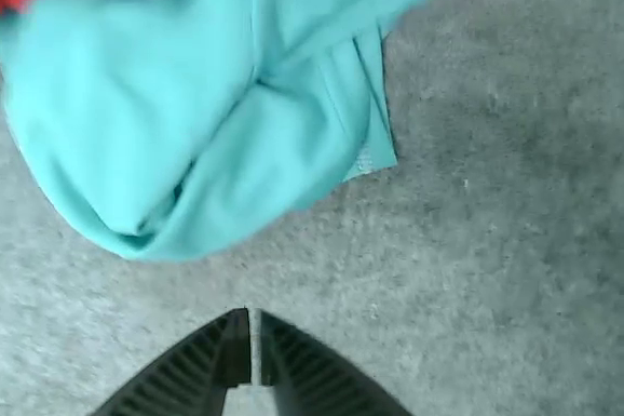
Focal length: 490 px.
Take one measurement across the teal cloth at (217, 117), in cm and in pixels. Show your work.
True span ≈ 16.8 cm
Edges: (12, 132), (384, 105)
Span in pixels = √((384 − 12)² + (132 − 105)²) = 373 px
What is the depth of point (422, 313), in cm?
24.4
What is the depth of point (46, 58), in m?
0.205
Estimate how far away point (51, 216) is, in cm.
26.5
